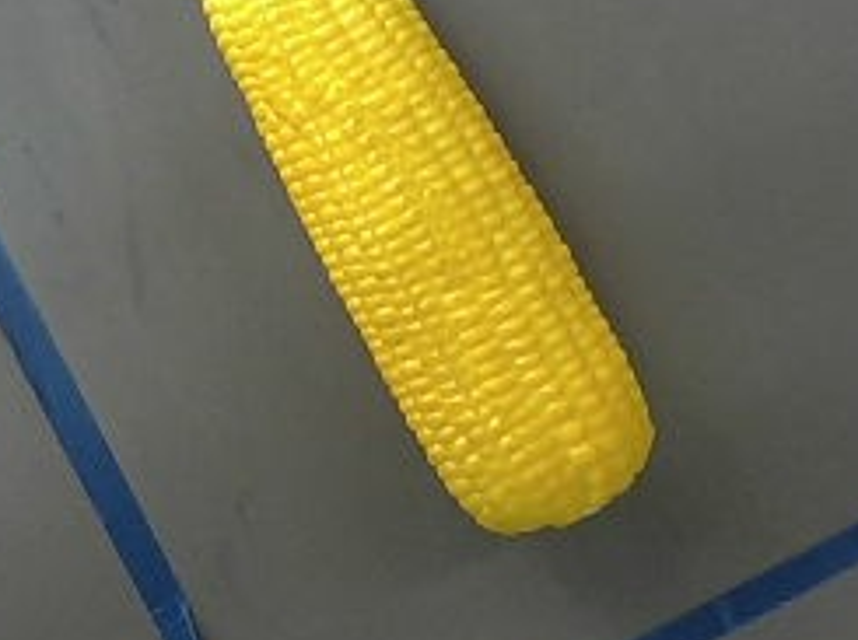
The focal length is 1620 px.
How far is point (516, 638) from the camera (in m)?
0.40
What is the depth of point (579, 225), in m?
0.40
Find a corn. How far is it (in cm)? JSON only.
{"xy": [495, 351], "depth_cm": 35.2}
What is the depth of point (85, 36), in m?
0.39
